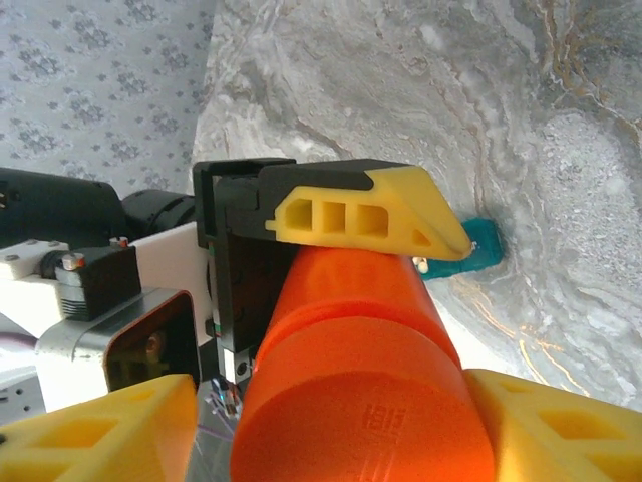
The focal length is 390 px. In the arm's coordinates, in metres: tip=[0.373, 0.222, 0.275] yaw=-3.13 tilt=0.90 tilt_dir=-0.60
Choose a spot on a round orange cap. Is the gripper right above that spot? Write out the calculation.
Round orange cap: pixel (351, 422)
Going straight down, the gripper lands at: (326, 389)
Gap right in the image ≈ 0.018 m
Gap up in the image ≈ 0.002 m
Image right, in the arm's axes = (cos(yaw), sin(yaw)) = (cos(-3.13), sin(-3.13)) = (-1.000, -0.012)
Image up, in the arm's axes = (-sin(yaw), cos(yaw)) = (0.012, -1.000)
Move = gap right × image right + gap up × image up = 0.018 × (-1.000, -0.012) + 0.002 × (0.012, -1.000) = (-0.018, -0.002) m
New position = tip + move = (0.373, 0.222) + (-0.018, -0.002) = (0.355, 0.220) m
Distance to move = √((-0.018)² + (-0.002)²) = 0.018 m
Lined up (within 0.02 m)? 0.018 < 0.02, so yes
